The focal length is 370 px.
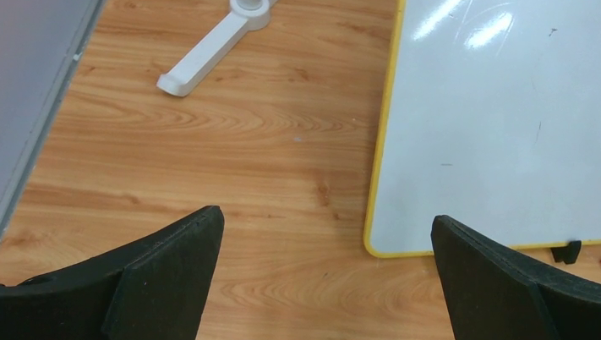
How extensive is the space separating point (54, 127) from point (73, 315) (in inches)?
18.05

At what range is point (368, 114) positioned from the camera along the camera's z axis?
49.0cm

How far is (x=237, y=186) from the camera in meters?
0.429

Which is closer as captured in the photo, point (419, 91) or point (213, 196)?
point (419, 91)

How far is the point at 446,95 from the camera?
11.79 inches

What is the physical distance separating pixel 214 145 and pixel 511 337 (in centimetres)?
40.7

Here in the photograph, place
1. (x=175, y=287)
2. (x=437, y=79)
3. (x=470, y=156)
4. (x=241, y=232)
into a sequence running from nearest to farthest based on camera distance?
(x=175, y=287)
(x=437, y=79)
(x=470, y=156)
(x=241, y=232)

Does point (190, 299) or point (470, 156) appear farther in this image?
point (470, 156)

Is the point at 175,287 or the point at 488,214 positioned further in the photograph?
the point at 488,214

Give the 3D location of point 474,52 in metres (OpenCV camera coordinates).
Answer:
(0.141, -0.095, 0.285)

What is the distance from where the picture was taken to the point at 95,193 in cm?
41.3

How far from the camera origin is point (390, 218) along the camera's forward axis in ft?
1.150

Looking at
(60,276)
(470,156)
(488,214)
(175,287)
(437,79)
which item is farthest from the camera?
(488,214)

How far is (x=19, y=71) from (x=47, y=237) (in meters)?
0.207

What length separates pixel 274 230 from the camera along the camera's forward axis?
0.409 m

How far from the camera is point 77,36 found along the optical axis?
0.520m

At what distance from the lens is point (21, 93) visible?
0.450 metres

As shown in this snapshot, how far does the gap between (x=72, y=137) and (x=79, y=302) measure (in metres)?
0.440

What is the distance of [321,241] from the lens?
406 mm

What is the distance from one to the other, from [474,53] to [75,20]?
0.528 meters

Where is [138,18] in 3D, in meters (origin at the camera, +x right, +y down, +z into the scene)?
(-0.229, -0.215, 0.533)

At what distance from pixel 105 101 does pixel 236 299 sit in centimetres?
29.3

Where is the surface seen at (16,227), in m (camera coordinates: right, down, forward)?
(-0.290, 0.059, 0.391)
